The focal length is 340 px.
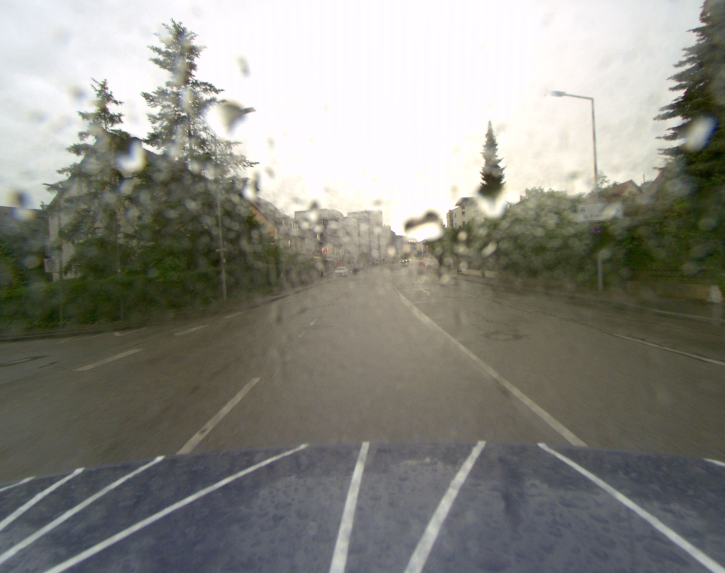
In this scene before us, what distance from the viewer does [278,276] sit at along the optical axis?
23964 mm

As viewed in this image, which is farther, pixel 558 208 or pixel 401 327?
pixel 558 208

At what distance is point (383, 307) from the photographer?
13.8 meters

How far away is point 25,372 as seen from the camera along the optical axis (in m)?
7.20

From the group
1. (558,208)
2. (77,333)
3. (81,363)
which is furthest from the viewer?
(558,208)

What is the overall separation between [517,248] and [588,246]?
315 inches

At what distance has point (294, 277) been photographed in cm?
2760

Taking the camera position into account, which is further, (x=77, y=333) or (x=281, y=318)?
(x=77, y=333)

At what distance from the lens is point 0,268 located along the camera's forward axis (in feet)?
58.0

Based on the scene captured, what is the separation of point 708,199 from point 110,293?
27.6 m

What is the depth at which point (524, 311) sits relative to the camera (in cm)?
1149

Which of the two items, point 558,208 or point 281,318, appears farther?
point 558,208

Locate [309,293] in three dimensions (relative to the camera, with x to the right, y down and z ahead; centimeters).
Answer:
(-345, 42, 2259)

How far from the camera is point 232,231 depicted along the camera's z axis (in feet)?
56.1

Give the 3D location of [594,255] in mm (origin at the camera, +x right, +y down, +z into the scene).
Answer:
(10410, -1421, 15180)

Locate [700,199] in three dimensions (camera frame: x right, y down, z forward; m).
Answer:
(17.25, -4.42, 17.07)

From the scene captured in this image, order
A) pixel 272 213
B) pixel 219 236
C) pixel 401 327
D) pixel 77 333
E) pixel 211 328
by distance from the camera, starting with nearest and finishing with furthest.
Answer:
pixel 401 327 → pixel 211 328 → pixel 77 333 → pixel 219 236 → pixel 272 213

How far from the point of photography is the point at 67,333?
1372 cm

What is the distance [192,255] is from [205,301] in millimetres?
3163

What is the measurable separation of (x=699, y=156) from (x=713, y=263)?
921 cm

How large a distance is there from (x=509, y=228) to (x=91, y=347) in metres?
21.2

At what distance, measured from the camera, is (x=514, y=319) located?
10.00 meters

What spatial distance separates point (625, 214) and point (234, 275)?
18.1 meters
